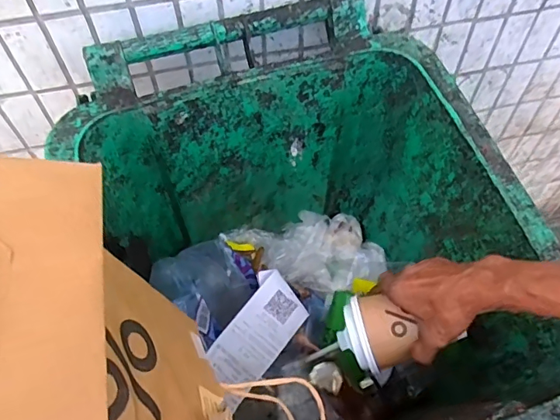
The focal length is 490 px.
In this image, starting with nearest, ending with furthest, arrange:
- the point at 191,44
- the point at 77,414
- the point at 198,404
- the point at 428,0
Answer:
the point at 77,414, the point at 198,404, the point at 191,44, the point at 428,0

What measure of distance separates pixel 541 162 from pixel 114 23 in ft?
3.008

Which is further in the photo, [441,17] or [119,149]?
[441,17]

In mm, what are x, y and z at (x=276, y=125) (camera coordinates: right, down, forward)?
(-4, -107, 617)

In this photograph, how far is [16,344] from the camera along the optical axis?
21.9 cm

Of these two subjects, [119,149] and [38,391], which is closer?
[38,391]

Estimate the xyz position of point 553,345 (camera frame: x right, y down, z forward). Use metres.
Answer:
(0.251, 0.124, 0.446)

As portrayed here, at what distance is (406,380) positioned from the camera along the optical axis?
753mm

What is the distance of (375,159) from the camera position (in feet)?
2.355

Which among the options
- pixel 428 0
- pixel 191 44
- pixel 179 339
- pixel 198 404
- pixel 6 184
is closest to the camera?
pixel 6 184

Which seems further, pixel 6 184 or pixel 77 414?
pixel 6 184

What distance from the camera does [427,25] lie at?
66.2cm

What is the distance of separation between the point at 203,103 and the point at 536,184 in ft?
2.992

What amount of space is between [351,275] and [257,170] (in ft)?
0.745

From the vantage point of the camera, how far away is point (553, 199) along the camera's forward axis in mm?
1217

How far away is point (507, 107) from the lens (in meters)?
0.860

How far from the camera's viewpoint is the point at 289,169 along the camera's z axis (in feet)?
2.320

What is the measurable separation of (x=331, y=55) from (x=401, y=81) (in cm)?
9.1

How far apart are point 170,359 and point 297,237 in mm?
467

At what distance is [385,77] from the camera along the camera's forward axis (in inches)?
23.13

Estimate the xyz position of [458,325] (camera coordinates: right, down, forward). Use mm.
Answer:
(165, 107, 451)

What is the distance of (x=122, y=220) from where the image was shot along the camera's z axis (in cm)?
63.2

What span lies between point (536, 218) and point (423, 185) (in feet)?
0.562
